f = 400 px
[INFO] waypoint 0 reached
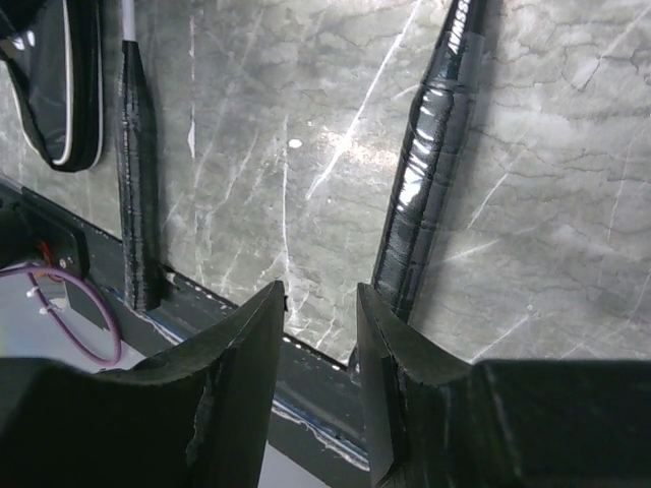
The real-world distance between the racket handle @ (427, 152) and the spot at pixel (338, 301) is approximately 11.6 cm.
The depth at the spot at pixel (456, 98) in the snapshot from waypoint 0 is 15.8 cm.
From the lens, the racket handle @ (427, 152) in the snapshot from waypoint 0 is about 16.8 cm away.
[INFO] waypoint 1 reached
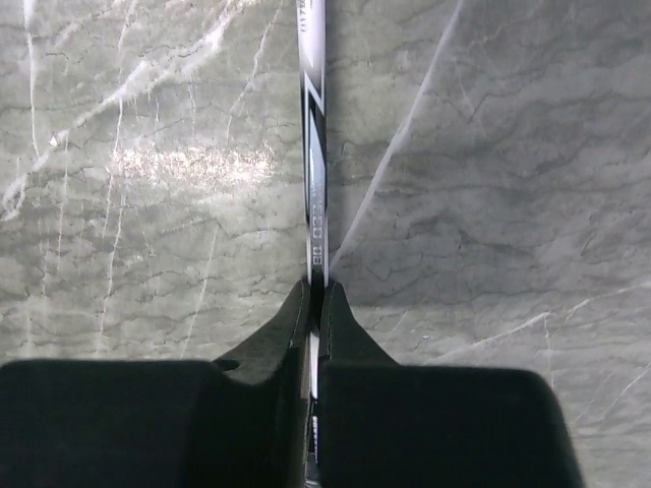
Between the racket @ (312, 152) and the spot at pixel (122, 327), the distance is 11.0 cm.
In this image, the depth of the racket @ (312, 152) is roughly 12.1 cm.
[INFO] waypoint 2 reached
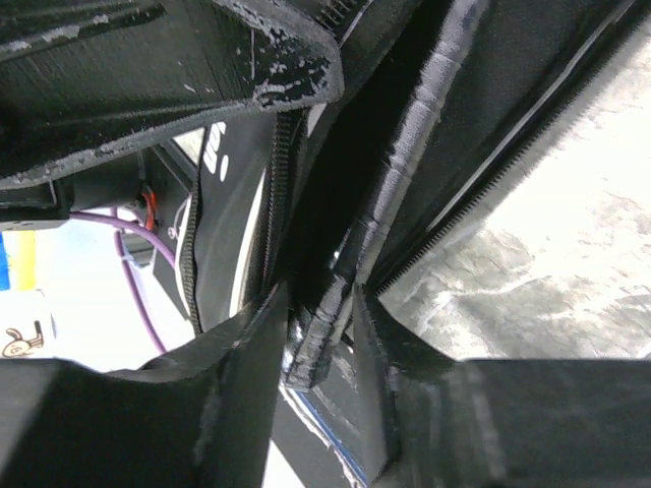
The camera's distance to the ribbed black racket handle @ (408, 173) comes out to 12.5 cm.
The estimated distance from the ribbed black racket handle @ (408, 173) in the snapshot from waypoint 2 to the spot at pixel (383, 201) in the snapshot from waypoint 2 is 1.1 cm.
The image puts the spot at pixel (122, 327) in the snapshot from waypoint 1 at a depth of 16.4 cm.
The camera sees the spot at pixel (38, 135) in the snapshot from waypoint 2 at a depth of 8.4 cm.
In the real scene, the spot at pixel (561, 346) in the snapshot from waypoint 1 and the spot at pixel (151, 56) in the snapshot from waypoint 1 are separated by 17.9 cm, point to point.
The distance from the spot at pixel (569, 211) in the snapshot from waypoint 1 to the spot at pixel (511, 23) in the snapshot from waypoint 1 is 6.3 cm.
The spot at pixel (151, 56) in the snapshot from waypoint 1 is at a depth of 11.1 cm.
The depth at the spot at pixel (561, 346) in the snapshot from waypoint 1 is 16.2 cm.
